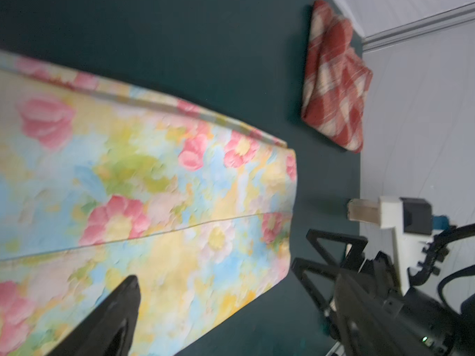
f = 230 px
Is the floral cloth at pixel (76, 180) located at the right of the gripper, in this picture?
No.
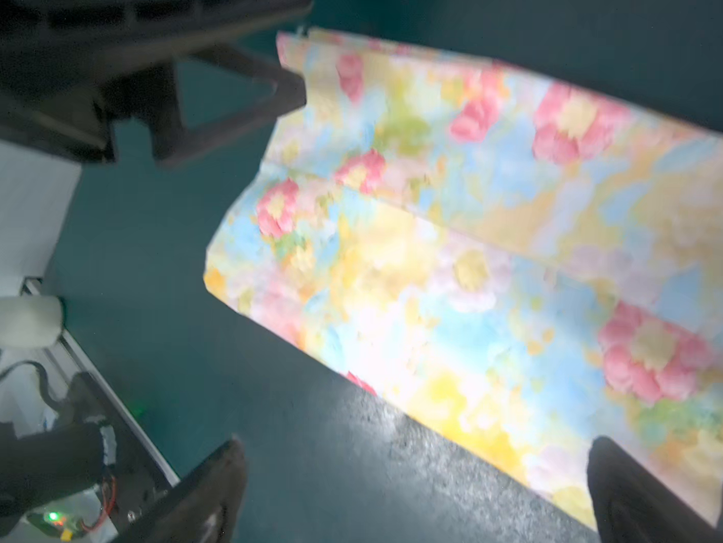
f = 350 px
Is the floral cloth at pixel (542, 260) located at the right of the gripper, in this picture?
Yes.
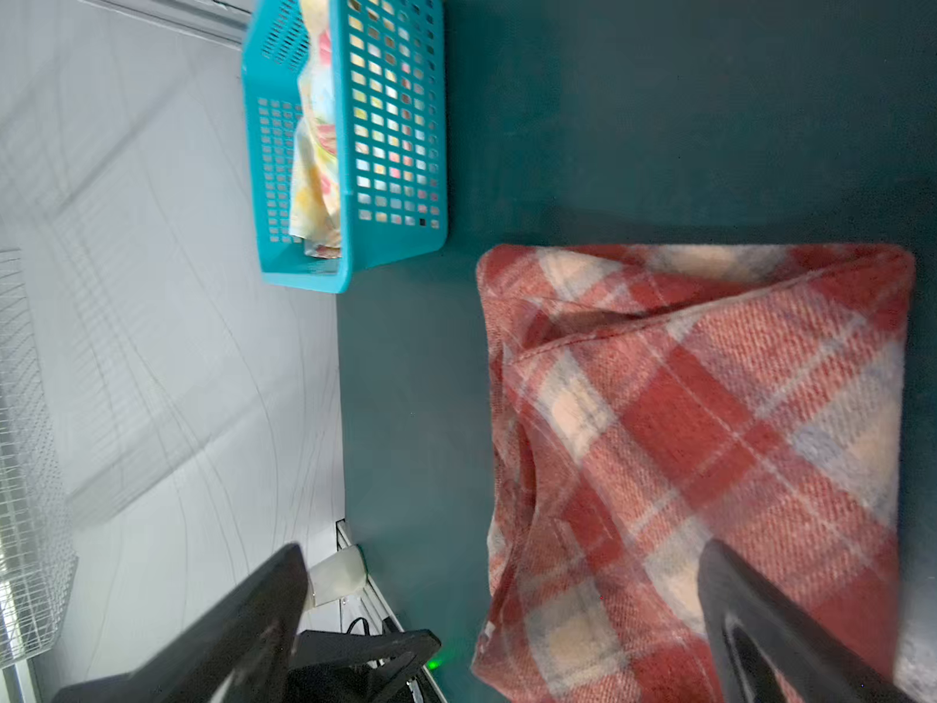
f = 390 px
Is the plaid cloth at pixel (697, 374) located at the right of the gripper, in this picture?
Yes.
